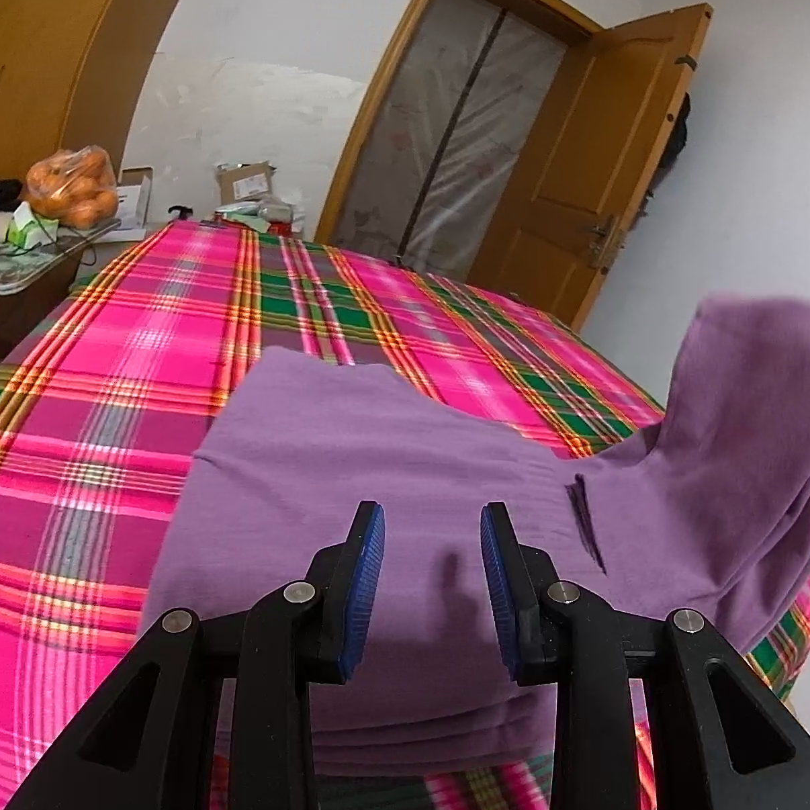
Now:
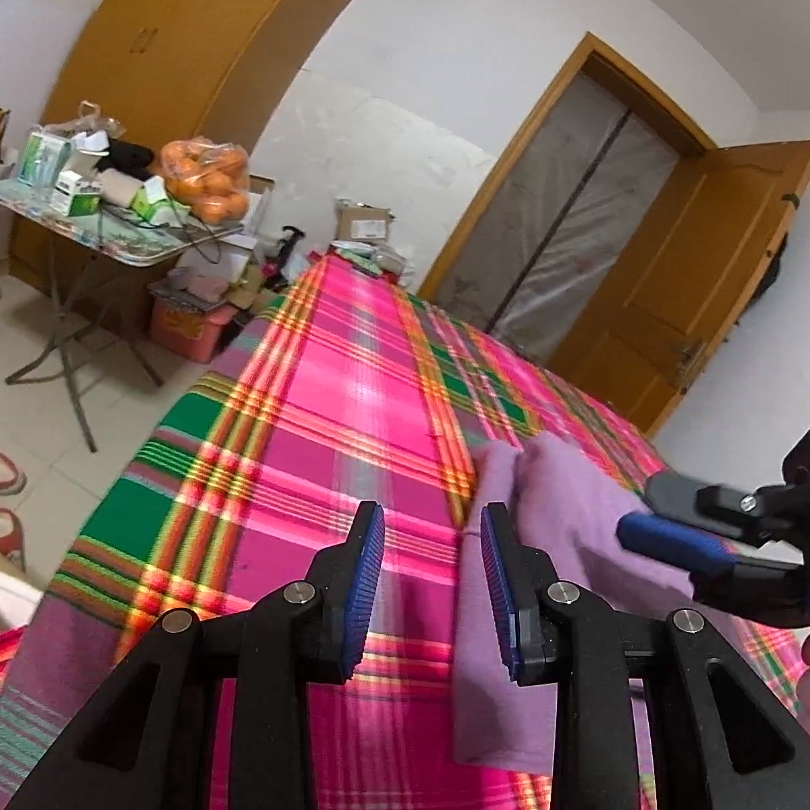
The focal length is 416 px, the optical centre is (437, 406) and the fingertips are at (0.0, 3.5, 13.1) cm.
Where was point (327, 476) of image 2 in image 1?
[75, 430]
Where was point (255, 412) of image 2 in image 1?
[27, 388]
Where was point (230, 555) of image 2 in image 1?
out of view
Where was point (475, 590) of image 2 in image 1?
[177, 523]
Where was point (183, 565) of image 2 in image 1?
out of view
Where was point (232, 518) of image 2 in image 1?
out of view
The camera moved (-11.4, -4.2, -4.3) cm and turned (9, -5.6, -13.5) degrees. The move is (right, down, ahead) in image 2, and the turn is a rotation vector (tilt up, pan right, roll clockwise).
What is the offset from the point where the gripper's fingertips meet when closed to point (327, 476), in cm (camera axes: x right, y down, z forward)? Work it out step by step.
Same point in image 1: (75, 430)
Lens distortion: too large to triangulate
Estimated depth ≈ 21.2 cm
Right of the camera ≈ -5.8 cm
Down from the camera ≈ 3.7 cm
Offset = (right, down, depth) − fingertips = (-5.8, 3.7, 21.2) − (0.0, 3.5, 13.1) = (-5.8, 0.2, 8.1) cm
Would closing now pinch that exact spot? no
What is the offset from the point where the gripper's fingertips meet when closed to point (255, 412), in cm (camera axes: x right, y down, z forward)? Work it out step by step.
Same point in image 1: (27, 388)
Lens distortion: too large to triangulate
Estimated depth ≈ 22.2 cm
Right of the camera ≈ -10.4 cm
Down from the camera ≈ 0.4 cm
Offset = (right, down, depth) − fingertips = (-10.4, 0.4, 22.2) − (0.0, 3.5, 13.1) = (-10.4, -3.1, 9.1) cm
Would closing now pinch that exact spot? no
